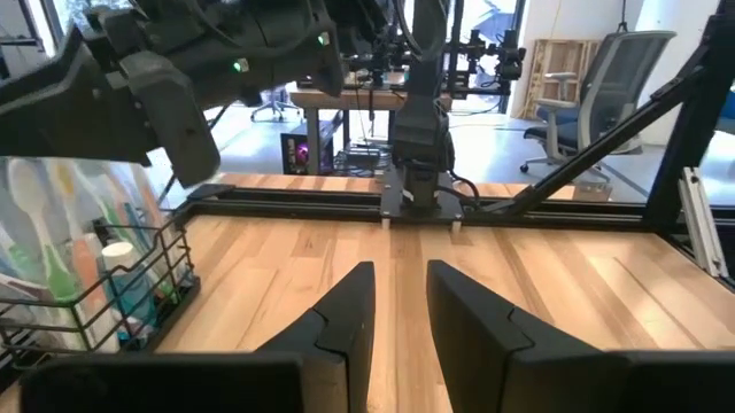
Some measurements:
which is nearer, the spot at pixel 674,63 or the spot at pixel 427,90
The spot at pixel 427,90 is in front.
Check the photo: how much farther is the spot at pixel 603,69 than the spot at pixel 183,249 (mm)?
Around 1568 mm, I think.
Of the spot at pixel 592,210 and the spot at pixel 650,329, which has the smaller depth?
The nearer one is the spot at pixel 650,329.
